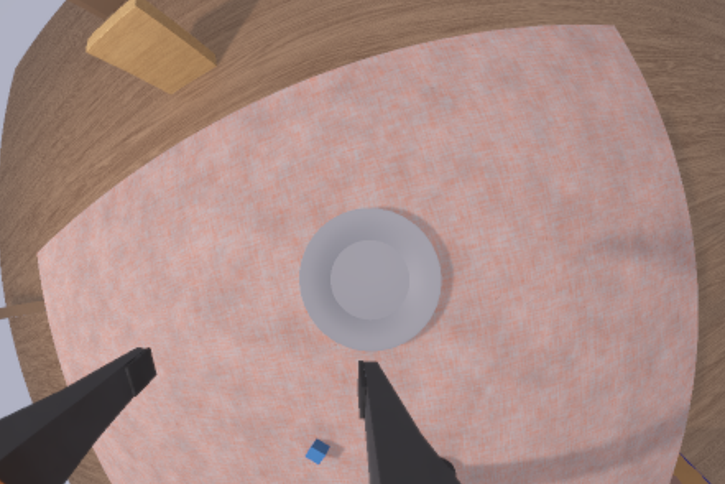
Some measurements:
Is the plate near (370, 279) located on the left relative to the gripper in this image? (Y/N)
=> N
Sideways distance, fingertips to the cube near (318, 451)? Report lengths in inches.
=> 0.3 inches to the right
How far laterally do the gripper fingers have to travel to be aligned with the point at (438, 311)? Report lengths in inches.
=> 6.3 inches to the right
left/right distance from the fingertips to the point at (535, 339)
Report lengths in inches.
=> 11.5 inches to the right
whats the distance gripper tips -> the point at (286, 175)
Report lengths in inches.
=> 13.4 inches
